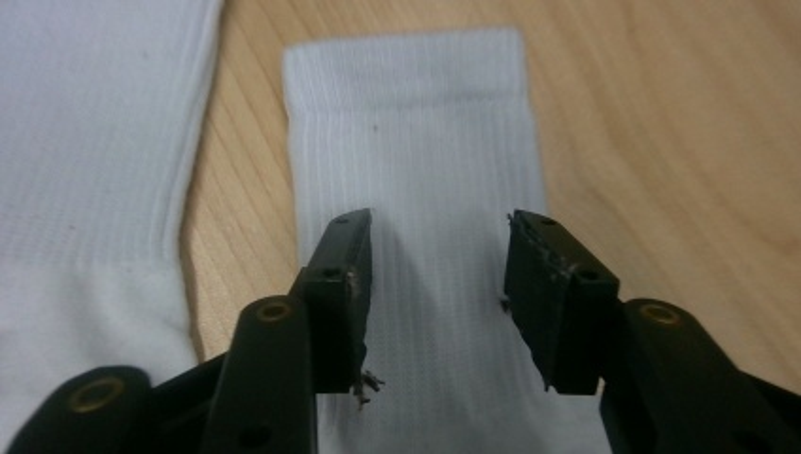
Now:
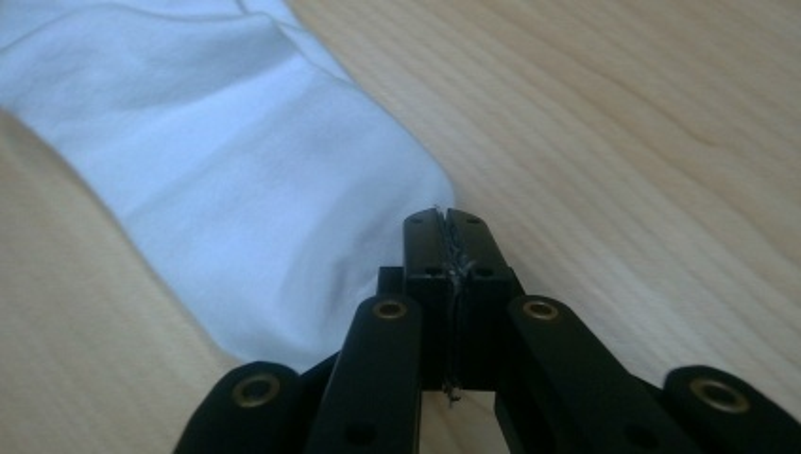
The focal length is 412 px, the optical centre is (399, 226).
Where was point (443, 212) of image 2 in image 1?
moved
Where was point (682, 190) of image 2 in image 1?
out of view
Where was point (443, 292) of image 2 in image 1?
on the gripper
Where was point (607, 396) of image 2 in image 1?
on the gripper
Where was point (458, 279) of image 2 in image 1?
on the gripper
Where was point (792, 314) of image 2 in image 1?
out of view
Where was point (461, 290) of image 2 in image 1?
on the gripper
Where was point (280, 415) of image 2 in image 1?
on the gripper
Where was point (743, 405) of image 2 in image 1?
on the gripper
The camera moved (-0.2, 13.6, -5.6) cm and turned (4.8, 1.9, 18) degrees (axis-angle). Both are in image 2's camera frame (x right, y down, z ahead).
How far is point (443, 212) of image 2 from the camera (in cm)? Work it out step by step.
Match in image 1: it moved, so can't triangulate
Estimated depth ≈ 11.8 cm
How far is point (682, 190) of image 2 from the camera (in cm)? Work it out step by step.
Match in image 1: out of view, so can't triangulate
Estimated depth ≈ 14.2 cm
